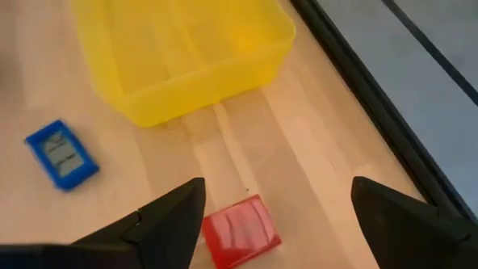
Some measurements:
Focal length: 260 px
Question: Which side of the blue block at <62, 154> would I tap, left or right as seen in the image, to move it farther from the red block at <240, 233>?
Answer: right

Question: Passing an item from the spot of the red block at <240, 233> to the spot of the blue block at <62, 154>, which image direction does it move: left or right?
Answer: left

